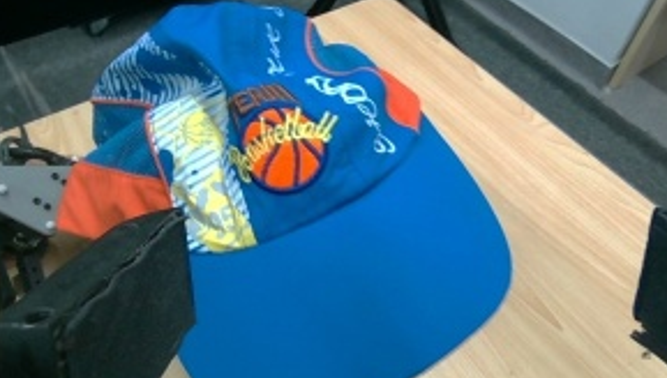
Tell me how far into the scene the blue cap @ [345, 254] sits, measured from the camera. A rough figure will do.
8 inches
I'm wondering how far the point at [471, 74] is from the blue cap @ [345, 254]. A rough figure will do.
19 inches
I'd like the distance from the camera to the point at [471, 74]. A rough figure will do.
24 inches
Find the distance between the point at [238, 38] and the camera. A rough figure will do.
9 inches
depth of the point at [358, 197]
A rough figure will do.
8 inches
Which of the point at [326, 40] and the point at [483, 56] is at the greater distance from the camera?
The point at [483, 56]
